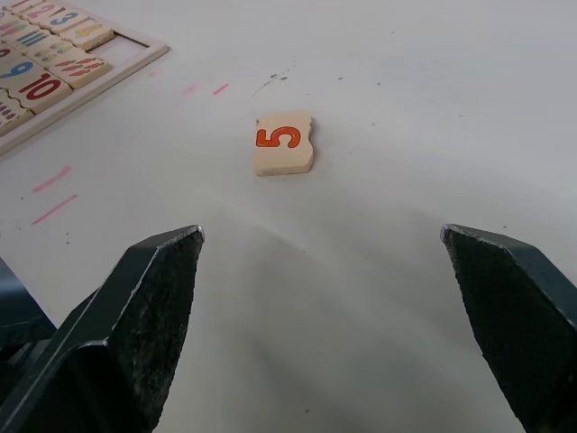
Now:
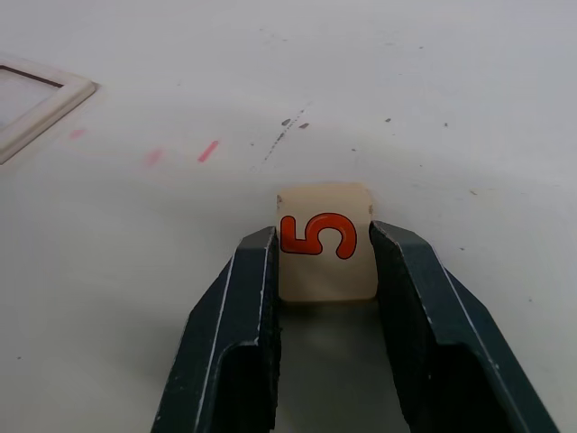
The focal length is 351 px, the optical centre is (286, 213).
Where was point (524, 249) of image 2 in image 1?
[385, 155]
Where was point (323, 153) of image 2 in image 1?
[288, 95]
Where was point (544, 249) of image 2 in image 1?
[397, 157]
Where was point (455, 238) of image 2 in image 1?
[345, 146]
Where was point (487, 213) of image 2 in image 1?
[373, 135]
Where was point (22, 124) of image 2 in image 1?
[123, 67]
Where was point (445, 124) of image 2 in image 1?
[377, 83]
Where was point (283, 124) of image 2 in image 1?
[271, 77]
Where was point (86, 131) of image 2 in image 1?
[157, 73]
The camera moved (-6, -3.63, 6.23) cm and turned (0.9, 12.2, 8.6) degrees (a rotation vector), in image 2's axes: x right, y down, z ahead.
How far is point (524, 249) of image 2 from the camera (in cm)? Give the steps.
In image 1: (385, 155)
Lens distortion: small
Without the rotation = (385, 155) rotated by (-0.9, -12.2, -8.6) degrees = (299, 154)
Shift in x = 299 − 524 = -225 px
Pixels from centre = 299 − 286 = 13 px
Depth = (focal length × move right − pixels from centre × move ahead) ÷ shift = (351 × (-6) − 13 × 6.23) ÷ (-225) = (-2106 − 80.99) ÷ (-225) = -2186.99 ÷ (-225) = 9.7 cm
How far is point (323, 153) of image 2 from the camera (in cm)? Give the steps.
In image 1: (288, 95)
Lens distortion: small
Without the rotation = (288, 95) rotated by (-0.9, -12.2, -8.6) degrees = (195, 105)
Shift in x = 195 − 323 = -128 px
Pixels from centre = 195 − 286 = -91 px
Depth = (focal length × move right − pixels from centre × move ahead) ÷ shift = (351 × (-6) − (-91) × 6.23) ÷ (-128) = (-2106 − (-566.93)) ÷ (-128) = -1539.07 ÷ (-128) = 12.0 cm
